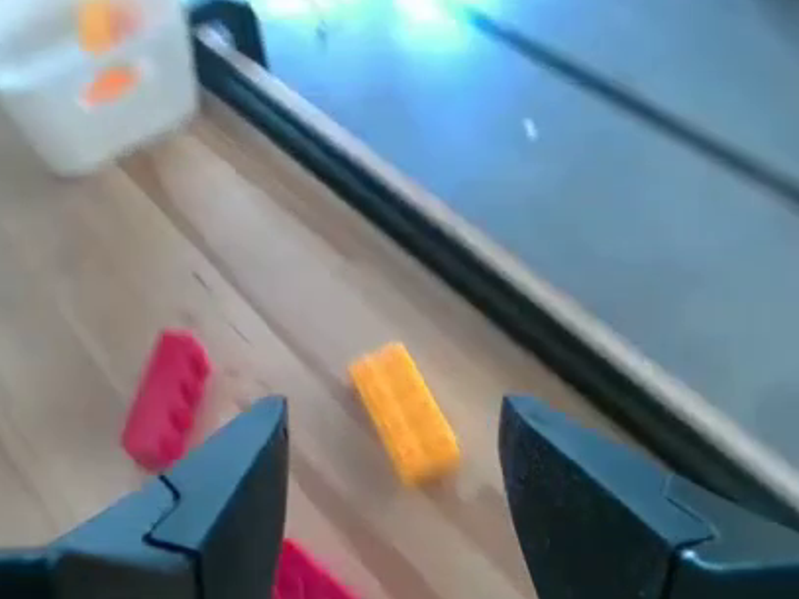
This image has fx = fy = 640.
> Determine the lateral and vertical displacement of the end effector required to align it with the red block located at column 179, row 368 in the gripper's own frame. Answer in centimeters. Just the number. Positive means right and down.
[-9.3, 8.4]
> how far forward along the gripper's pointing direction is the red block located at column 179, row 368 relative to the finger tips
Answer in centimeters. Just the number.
19.5
